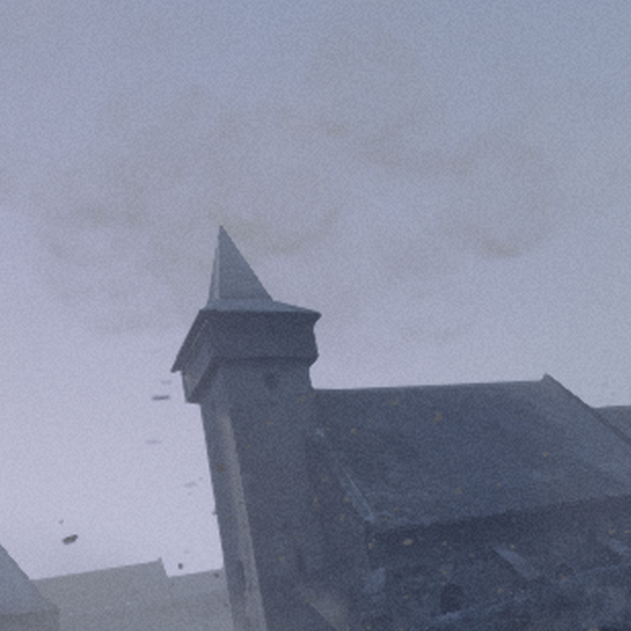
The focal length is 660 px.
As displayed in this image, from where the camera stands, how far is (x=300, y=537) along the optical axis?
63.6ft

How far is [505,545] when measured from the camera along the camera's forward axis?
1899 centimetres

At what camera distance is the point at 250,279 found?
985 inches

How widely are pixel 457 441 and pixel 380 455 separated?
3481mm

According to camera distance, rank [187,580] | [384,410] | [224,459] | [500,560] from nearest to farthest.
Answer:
[500,560], [224,459], [384,410], [187,580]

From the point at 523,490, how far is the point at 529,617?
7.53 metres

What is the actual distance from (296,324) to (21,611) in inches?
531

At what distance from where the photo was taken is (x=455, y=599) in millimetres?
17951

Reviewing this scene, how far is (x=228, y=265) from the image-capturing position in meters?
25.2

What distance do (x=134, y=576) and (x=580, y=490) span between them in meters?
42.2

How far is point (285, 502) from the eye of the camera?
19818 mm

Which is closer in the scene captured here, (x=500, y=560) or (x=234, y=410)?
(x=500, y=560)

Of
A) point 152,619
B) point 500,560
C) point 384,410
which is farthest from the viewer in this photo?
point 152,619

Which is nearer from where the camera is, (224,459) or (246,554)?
(246,554)

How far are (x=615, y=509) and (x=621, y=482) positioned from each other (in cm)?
122

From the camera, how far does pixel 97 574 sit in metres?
51.8

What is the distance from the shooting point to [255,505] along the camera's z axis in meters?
19.4

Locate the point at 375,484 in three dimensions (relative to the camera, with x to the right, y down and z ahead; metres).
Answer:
(1.90, 5.32, 19.57)

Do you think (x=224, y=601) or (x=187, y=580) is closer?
(x=224, y=601)

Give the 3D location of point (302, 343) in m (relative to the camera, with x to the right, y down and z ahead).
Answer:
(-0.41, 1.15, 22.98)

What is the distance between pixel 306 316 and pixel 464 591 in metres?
10.6

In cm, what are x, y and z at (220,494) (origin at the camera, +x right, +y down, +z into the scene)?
(-320, 622, 2174)

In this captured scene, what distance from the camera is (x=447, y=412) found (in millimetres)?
24723
